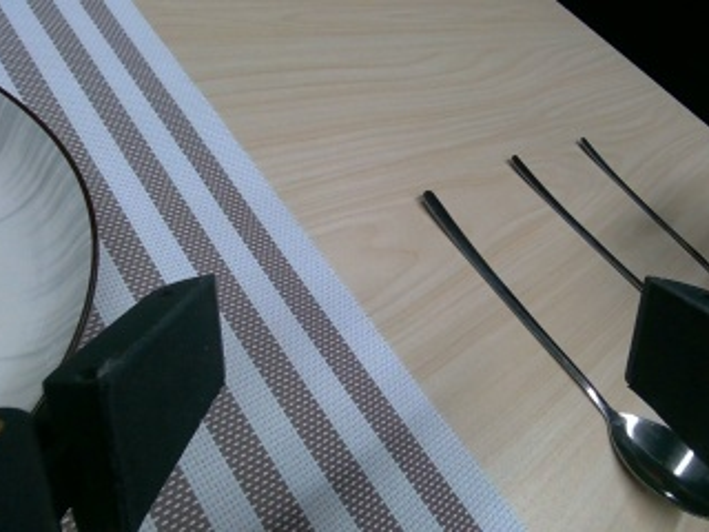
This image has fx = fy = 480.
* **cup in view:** N.
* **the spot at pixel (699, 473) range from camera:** 7.2 inches.
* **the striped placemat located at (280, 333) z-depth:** 6.9 inches.
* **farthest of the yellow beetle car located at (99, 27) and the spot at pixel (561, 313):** Yellow beetle car not found.
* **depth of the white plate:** 5.8 inches.
